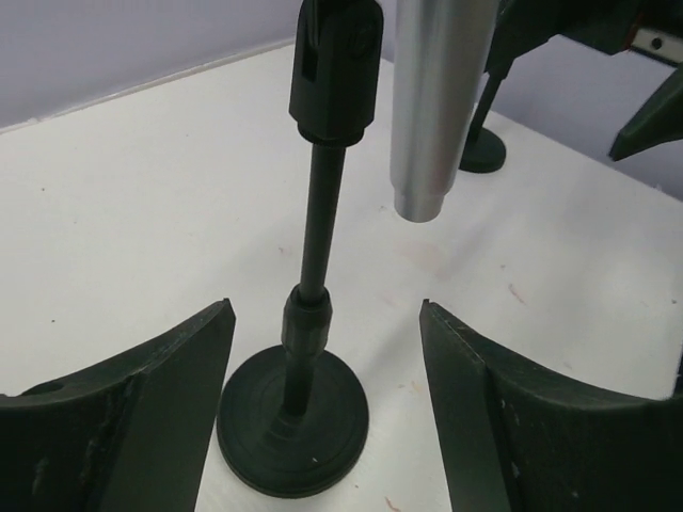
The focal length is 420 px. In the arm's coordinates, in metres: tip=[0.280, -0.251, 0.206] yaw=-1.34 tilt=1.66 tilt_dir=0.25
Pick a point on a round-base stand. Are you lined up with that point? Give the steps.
Round-base stand: at (285, 456)
Going straight down, the gripper lands at: (299, 476)
Error right in the picture ≈ -0.010 m
Error up in the picture ≈ 0.012 m
Picture right, in the arm's axes = (cos(yaw), sin(yaw)) = (cos(-1.34), sin(-1.34)) = (0.229, -0.973)
Picture up, in the arm's axes = (-sin(yaw), cos(yaw)) = (0.973, 0.229)
Move = error right · picture right + error up · picture up = -0.010 · (0.229, -0.973) + 0.012 · (0.973, 0.229) = (0.009, 0.012) m
Target = tip + move = (0.280, -0.251) + (0.009, 0.012) = (0.289, -0.239) m
Distance to move = √(0.009² + 0.012²) = 0.015 m
Lined up (within 0.02 m)? 0.015 < 0.02, so yes
